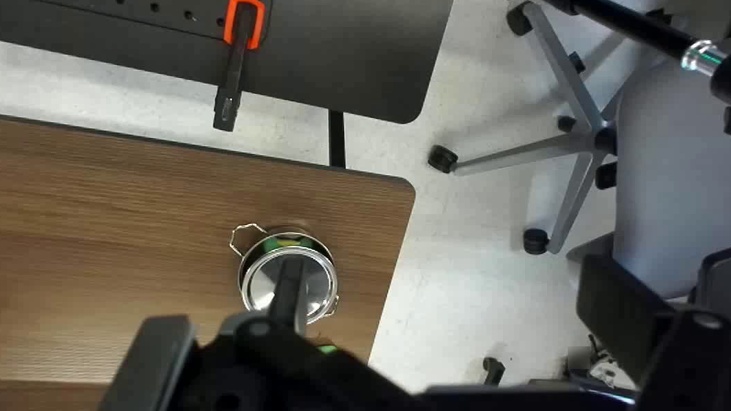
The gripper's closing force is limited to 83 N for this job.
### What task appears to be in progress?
The gripper appears to be placing a lid on a small pot or removing it.

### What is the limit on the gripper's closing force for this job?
The gripper's closing force is limited to 83 N.

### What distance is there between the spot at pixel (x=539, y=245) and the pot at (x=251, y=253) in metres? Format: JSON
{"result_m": 0.99}

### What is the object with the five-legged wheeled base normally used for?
It is normally used for sitting on.

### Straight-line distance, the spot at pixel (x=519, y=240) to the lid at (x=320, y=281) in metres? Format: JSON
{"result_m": 0.97}

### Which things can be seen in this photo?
The photo shows a wooden table, a black table with an orange and black clamp-like object, a small metal pot with a lid, a wheeled chair and parts of a gripper.

